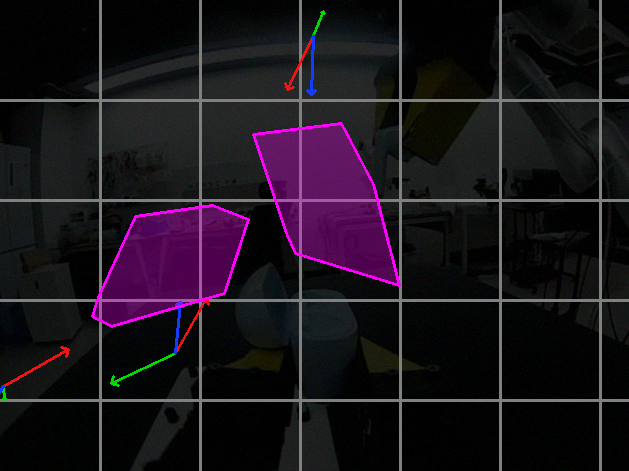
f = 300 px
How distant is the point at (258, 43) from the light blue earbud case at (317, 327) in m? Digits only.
3.00
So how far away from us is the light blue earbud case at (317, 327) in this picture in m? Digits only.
0.10
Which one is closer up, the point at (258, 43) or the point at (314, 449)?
point at (314, 449)
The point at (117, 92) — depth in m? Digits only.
2.80
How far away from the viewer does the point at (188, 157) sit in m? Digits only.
2.94
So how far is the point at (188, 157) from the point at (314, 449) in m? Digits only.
3.22
